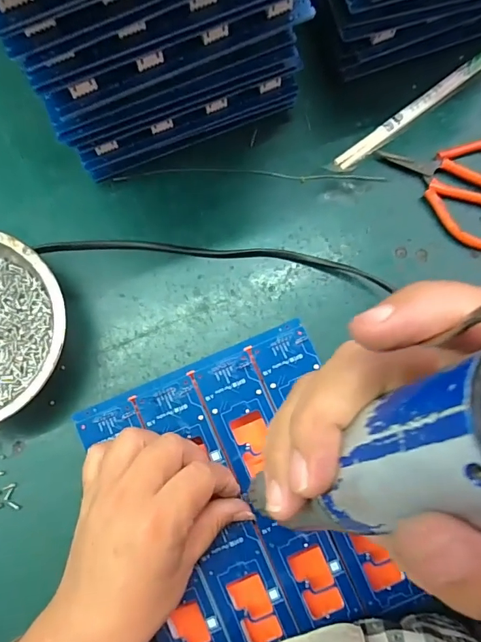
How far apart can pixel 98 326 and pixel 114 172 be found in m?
0.115

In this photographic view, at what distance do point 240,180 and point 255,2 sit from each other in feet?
0.343

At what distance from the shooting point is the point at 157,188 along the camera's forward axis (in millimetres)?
327

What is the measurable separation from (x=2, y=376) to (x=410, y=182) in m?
0.315

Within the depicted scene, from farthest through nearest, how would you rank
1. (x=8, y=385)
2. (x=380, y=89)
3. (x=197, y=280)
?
(x=380, y=89), (x=197, y=280), (x=8, y=385)

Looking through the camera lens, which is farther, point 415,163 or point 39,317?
point 415,163

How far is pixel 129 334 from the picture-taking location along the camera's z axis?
302mm

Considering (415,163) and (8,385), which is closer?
(8,385)

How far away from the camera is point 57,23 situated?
224 mm

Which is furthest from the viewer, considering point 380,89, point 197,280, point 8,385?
point 380,89

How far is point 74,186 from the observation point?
328mm

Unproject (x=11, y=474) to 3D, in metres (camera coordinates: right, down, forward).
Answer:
(-0.155, 0.104, 0.280)

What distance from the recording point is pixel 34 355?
0.901 ft

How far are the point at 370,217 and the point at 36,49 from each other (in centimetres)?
22.8

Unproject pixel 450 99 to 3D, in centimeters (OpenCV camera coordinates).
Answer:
(15.7, -16.4, 34.7)

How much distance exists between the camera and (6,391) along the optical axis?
27.0 cm

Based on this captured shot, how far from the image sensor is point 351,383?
12.6 cm

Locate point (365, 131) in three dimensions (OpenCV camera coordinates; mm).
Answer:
(92, -138, 339)

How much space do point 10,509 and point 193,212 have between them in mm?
241

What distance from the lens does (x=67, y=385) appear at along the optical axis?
294mm

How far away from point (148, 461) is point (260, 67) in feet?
0.853

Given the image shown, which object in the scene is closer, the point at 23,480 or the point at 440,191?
the point at 23,480

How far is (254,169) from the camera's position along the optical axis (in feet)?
1.103
